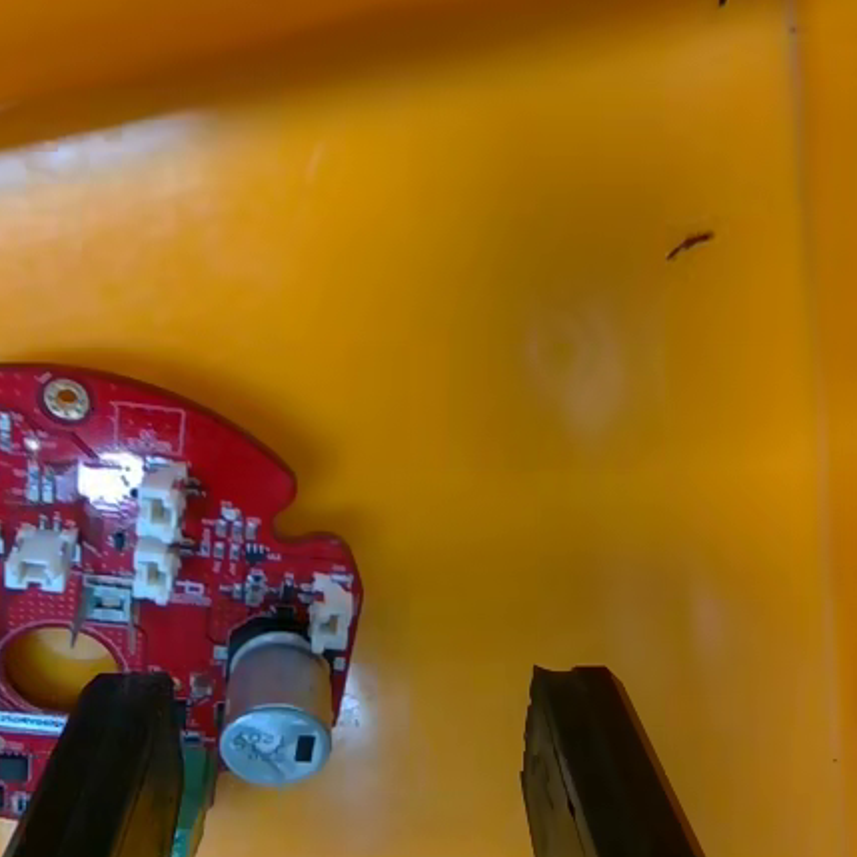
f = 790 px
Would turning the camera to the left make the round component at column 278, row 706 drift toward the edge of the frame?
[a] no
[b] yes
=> a
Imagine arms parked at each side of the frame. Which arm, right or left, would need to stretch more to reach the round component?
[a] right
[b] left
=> a
